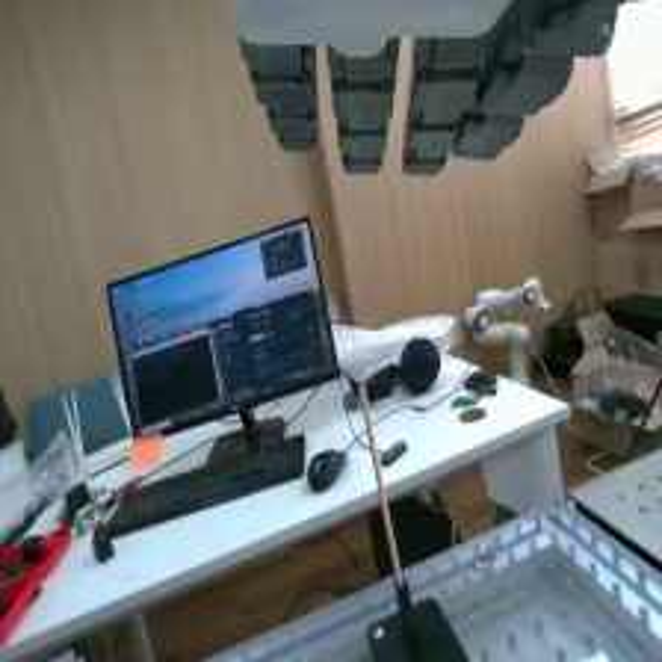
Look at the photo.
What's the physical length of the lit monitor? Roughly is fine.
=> Estimated 54 centimetres.
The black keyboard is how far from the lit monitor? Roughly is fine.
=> roughly 31 centimetres
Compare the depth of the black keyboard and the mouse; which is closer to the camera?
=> Going with the mouse.
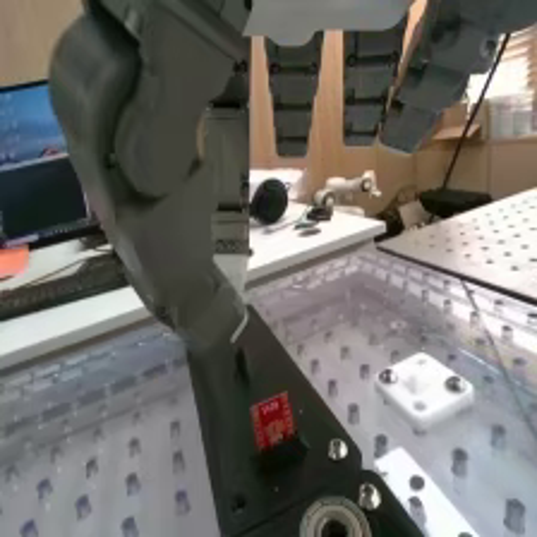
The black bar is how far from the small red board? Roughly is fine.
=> roughly 3 centimetres
